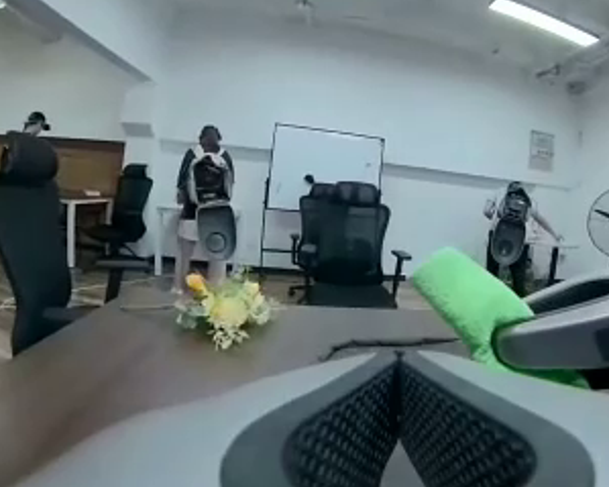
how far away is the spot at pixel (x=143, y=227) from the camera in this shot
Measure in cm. 337
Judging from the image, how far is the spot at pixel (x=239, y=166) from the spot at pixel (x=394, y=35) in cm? 238
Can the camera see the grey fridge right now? Nope.
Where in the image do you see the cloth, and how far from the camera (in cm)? (x=465, y=294), 16 cm
